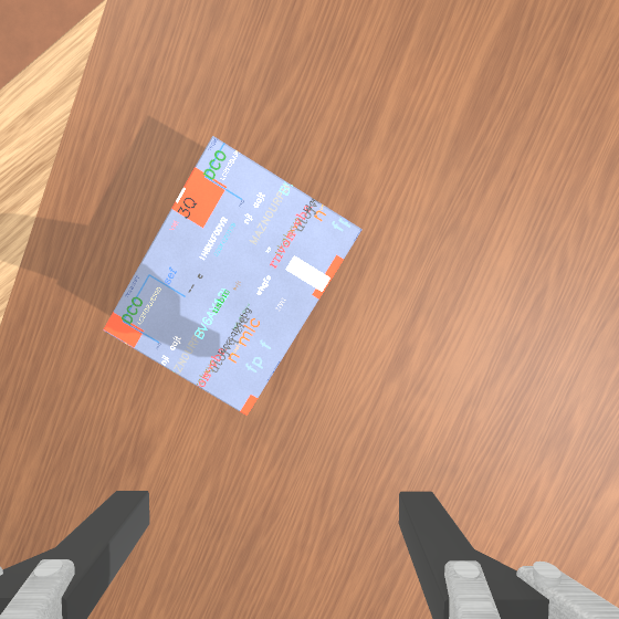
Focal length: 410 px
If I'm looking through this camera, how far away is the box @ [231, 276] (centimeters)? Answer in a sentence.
The z-distance from the camera to the box @ [231, 276] is 19 centimeters.
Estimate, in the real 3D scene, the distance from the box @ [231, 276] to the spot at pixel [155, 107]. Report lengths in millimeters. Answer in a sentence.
The distance of the box @ [231, 276] from the spot at pixel [155, 107] is about 119 millimeters.
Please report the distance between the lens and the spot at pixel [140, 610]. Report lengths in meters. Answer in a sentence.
Along the camera's viewing axis, the spot at pixel [140, 610] is 0.26 meters out.
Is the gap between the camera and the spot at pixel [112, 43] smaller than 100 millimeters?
no
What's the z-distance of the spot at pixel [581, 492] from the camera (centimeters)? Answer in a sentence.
In this image, the depth of the spot at pixel [581, 492] is roughly 25 centimeters.
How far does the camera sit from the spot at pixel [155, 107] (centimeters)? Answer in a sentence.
From where the picture was taken, the spot at pixel [155, 107] is about 23 centimeters away.
